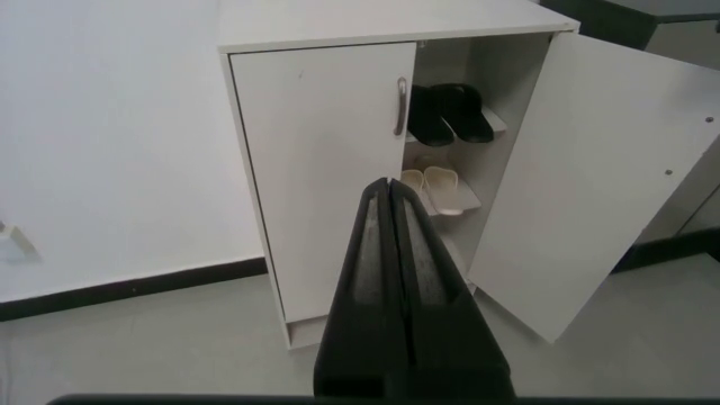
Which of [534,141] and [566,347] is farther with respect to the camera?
[566,347]

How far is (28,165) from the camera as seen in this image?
2.262ft

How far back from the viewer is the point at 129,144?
71.0 cm

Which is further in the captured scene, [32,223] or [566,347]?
[566,347]

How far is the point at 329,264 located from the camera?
70.0cm

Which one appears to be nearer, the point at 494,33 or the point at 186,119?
the point at 494,33

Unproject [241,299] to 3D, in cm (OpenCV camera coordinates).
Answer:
(-31.5, 25.1, 99.1)

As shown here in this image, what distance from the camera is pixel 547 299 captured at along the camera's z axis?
721 millimetres

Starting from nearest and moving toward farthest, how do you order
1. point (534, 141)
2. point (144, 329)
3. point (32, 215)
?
point (534, 141), point (32, 215), point (144, 329)

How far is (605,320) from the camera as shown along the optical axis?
1.004 m

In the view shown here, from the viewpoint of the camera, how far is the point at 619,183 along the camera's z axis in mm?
529

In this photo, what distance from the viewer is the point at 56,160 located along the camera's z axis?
0.695m

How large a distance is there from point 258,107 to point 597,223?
0.537 metres

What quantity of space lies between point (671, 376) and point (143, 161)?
135.2cm

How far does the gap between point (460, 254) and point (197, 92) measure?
69.9cm

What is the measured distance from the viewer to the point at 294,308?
0.764m

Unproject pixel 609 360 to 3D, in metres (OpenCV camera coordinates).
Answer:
(0.647, 0.396, 0.935)

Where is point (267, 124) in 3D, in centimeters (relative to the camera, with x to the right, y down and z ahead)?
(-11.5, -10.4, 46.5)

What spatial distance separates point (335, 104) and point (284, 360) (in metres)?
0.669

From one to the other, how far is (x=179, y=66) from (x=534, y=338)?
1023mm

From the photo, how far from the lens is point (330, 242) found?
2.157 feet

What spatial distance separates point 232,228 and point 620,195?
802 mm

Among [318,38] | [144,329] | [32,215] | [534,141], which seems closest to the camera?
[318,38]
